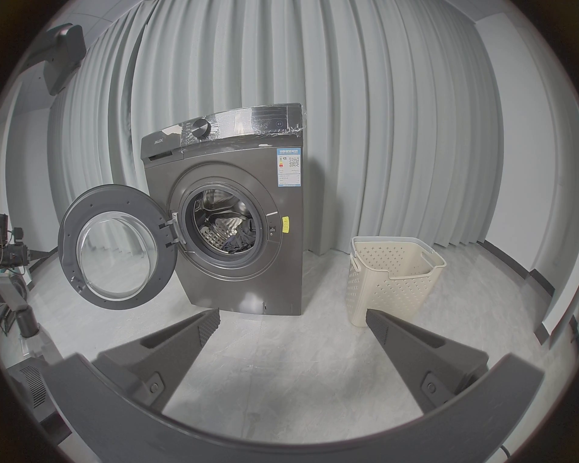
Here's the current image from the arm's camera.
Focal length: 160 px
**Question:** Tell me the distance from the viewpoint to the point at (x=153, y=285). Roughly is fine.
**Answer:** 0.47 m

**Question:** Straight-line distance, the point at (x=233, y=171) to the point at (x=153, y=285)? Roughly is fine.
**Answer:** 0.53 m

**Question:** If you measured straight from the point at (x=202, y=363) to the point at (x=163, y=229) with a ruler, what would you get? Roughly is fine.
**Answer:** 0.55 m

**Question:** Quick check: how far is the point at (x=333, y=316) from the point at (x=317, y=185)? Roughly is fine.
**Answer:** 0.79 m

**Question:** Which is the more faraway one, the point at (x=333, y=316) or the point at (x=418, y=295)?
**Answer:** the point at (x=333, y=316)

**Question:** What's farther from the viewpoint: the point at (x=163, y=229) or the point at (x=317, y=185)?
**Answer:** the point at (x=317, y=185)

